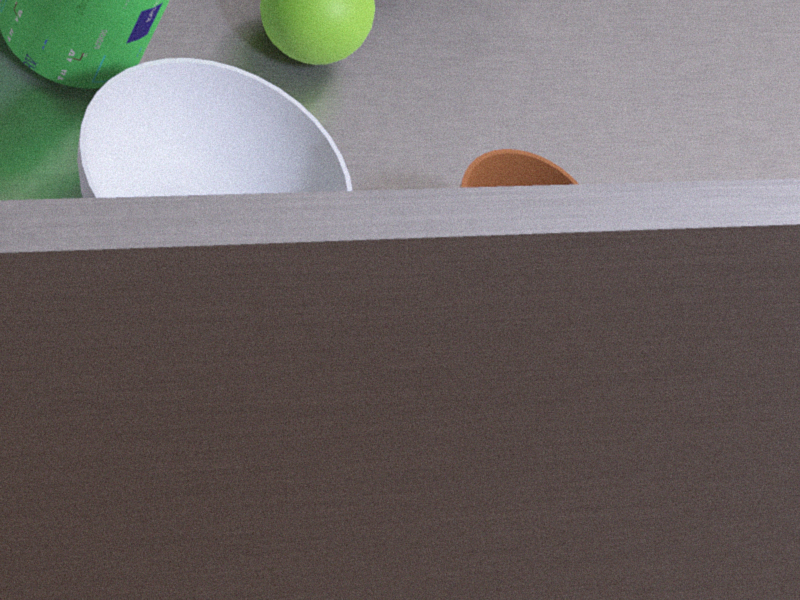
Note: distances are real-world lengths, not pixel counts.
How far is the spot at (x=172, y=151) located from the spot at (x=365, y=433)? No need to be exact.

approx. 2 feet

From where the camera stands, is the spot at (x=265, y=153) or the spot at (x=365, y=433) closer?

the spot at (x=365, y=433)

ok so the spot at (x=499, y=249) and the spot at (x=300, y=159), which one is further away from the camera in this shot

the spot at (x=300, y=159)

